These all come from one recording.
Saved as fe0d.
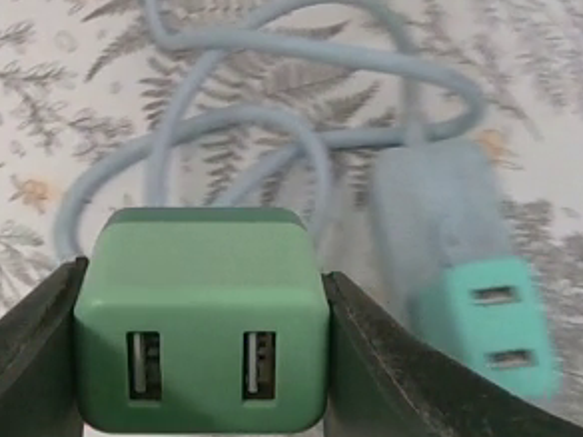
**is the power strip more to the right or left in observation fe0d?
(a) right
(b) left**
a

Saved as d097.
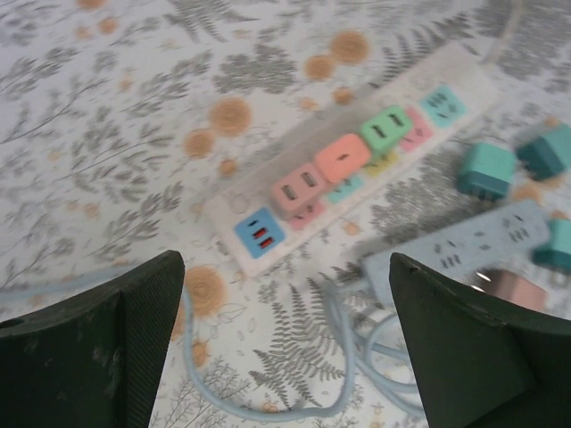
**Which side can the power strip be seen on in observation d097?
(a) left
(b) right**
b

